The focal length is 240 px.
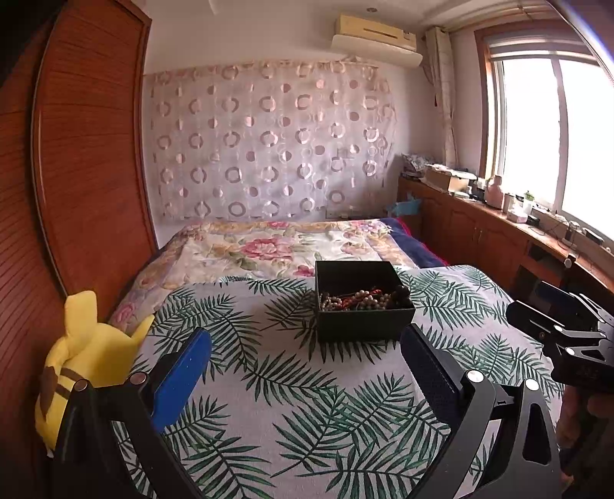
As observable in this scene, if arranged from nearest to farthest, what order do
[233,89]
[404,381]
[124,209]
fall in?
[404,381], [124,209], [233,89]

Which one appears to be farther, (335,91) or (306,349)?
(335,91)

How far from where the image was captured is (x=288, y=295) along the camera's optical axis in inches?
15.67

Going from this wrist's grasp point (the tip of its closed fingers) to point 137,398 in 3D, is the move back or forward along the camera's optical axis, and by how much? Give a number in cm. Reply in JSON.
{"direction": "back", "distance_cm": 8.0}

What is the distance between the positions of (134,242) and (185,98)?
144.8 centimetres

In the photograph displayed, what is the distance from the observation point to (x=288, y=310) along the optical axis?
36.3cm

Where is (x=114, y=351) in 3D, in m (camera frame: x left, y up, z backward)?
(0.454, -0.214, -0.389)

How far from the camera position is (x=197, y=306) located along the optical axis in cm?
36.4

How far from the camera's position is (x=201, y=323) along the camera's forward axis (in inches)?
12.97

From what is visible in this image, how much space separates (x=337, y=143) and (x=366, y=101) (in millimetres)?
517

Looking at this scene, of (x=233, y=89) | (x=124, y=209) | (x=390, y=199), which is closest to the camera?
(x=124, y=209)

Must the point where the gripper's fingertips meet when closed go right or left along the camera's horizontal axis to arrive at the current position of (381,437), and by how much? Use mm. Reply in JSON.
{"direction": "right", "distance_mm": 75}

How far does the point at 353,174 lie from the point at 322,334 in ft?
6.680

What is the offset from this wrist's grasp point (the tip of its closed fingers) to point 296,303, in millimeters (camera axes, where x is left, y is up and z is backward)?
(17, -33, -249)

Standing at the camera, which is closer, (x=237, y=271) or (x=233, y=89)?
(x=237, y=271)

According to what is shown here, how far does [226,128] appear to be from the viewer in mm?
1710

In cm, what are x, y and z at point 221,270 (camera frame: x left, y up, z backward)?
(37.0, -3.9, -98.0)

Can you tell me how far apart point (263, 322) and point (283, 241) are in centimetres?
97.0

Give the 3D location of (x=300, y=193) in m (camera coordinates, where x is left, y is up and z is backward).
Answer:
(0.056, 0.624, -2.104)

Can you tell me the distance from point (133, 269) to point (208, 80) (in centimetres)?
169.0

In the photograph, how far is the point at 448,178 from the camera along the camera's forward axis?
1496 millimetres

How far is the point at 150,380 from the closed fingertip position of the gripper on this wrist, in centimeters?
8.8

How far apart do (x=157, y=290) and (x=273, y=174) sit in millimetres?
1540

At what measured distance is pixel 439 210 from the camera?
1628 mm

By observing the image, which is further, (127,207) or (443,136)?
(443,136)

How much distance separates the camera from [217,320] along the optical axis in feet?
1.102

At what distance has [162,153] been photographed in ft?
5.498
